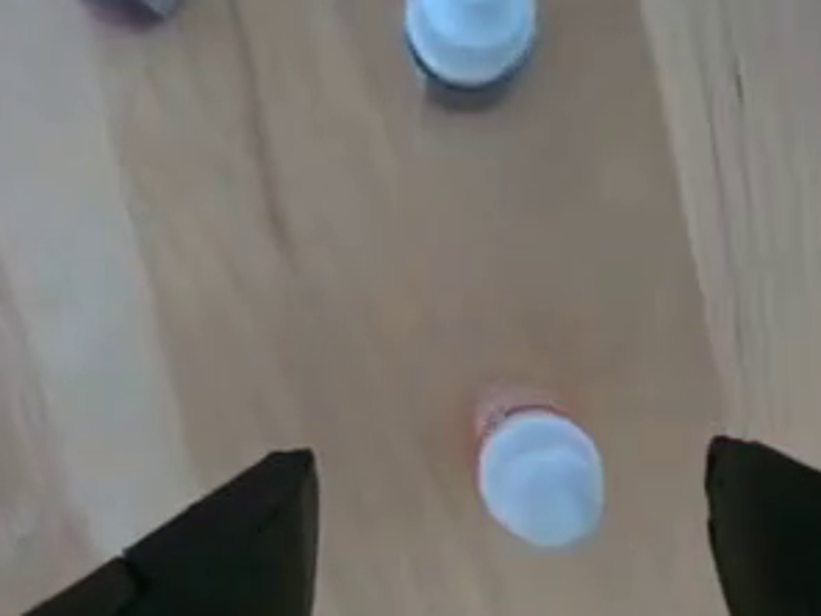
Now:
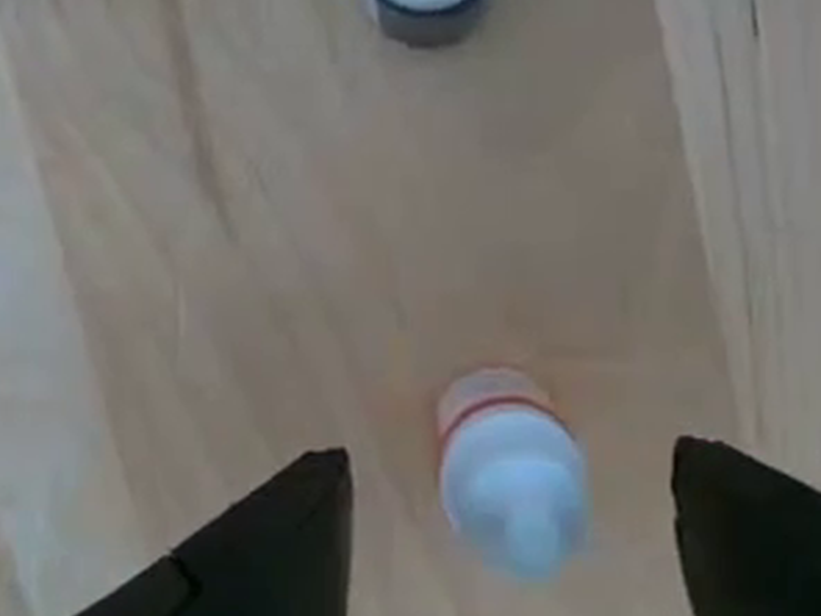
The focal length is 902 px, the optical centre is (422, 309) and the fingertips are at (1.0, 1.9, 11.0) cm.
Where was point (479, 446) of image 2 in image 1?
[512, 445]
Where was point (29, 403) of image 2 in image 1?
[118, 418]
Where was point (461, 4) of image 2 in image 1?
[495, 82]
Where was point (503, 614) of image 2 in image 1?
[531, 594]
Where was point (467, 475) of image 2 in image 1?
[502, 470]
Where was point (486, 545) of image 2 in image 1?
[519, 531]
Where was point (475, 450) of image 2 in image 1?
[508, 449]
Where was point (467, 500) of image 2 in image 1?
[502, 492]
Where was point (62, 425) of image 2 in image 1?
[145, 438]
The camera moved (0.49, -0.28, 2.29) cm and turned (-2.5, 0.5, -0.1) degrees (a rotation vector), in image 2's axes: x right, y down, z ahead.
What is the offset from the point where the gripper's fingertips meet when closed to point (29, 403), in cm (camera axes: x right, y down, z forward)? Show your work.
Same point in image 1: (118, 418)
Lens distortion: small
Corrected for the turn = (118, 418) rotated by (2.5, -0.5, 0.1) degrees = (110, 378)
Disparity in x = 110 - 29 = 81 px
Pixels from centre = 110 - 422 = -312 px
Depth = (focal length * move right - pixels from centre * move ahead) / disparity = (902 * 0.49 - (-312) * 2.29) / 81 = (441.98 - (-714.48)) / 81 = 1156.46 / 81 = 14.3 cm
Right of the camera = (x - centre x) * depth / focal length = (29 - 422) * 14.3 / 902 = -6.2 cm
Down from the camera = (y - centre y) * depth / focal length = (403 - 309) * 14.3 / 902 = 1.5 cm
Offset = (right, down, depth) - fingertips = (-6.2, 1.5, 14.3) - (1.0, 1.9, 11.0) = (-7.2, -0.4, 3.3) cm
Is that point where the fingertips would close? no
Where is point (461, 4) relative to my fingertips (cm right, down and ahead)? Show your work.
Same point in image 1: (495, 82)
Lens distortion: small
Corrected for the turn = (495, 82) rotated by (2.5, -0.5, 0.1) degrees = (488, 40)
Disparity in y = 40 - 4 = 36 px
Pixels from centre = 40 - 309 = -269 px
Depth = (focal length * move down - pixels from centre * move ahead) / disparity = (902 * (-0.28) - (-269) * 2.29) / 36 = (-252.56 - (-616.01)) / 36 = 363.45 / 36 = 10.1 cm
Right of the camera = (x - centre x) * depth / focal length = (461 - 422) * 10.1 / 902 = 0.4 cm
Down from the camera = (y - centre y) * depth / focal length = (4 - 309) * 10.1 / 902 = -3.4 cm
Offset = (right, down, depth) - fingertips = (0.4, -3.4, 10.1) - (1.0, 1.9, 11.0) = (-0.6, -5.3, -0.9) cm
Is that point where the fingertips would close? no
